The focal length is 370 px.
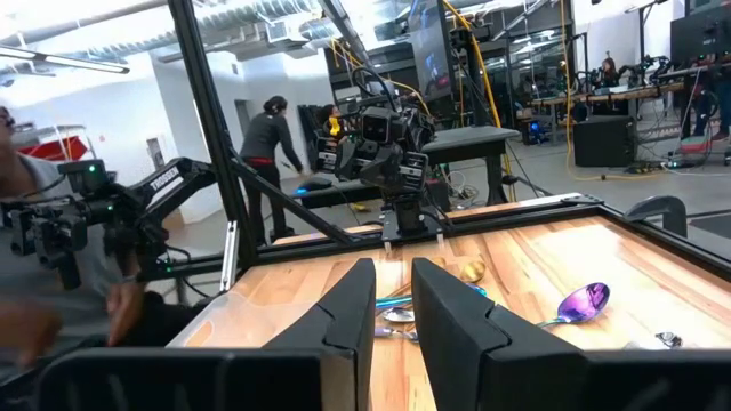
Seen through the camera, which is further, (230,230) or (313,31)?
(313,31)

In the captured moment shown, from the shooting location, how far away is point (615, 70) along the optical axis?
464.2 cm

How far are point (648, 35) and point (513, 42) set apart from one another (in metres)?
1.536

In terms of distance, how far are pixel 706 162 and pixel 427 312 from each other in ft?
17.383

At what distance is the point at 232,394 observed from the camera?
0.116 ft

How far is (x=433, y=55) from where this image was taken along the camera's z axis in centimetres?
117.8

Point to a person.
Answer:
(260, 143)

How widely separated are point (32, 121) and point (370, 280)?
226.99 inches

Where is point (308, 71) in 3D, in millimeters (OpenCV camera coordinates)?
(-750, -1924, 5195)

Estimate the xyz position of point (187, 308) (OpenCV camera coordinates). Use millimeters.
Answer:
(-312, 180, 660)

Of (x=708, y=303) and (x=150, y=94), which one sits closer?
(x=708, y=303)

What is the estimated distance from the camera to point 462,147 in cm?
109.8

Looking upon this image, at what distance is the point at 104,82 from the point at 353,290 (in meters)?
5.542

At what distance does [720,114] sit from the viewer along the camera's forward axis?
396.0 centimetres

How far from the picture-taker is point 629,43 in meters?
4.546

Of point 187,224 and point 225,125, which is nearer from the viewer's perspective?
point 225,125

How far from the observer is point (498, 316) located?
7.0cm

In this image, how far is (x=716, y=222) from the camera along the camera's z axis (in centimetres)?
254.8
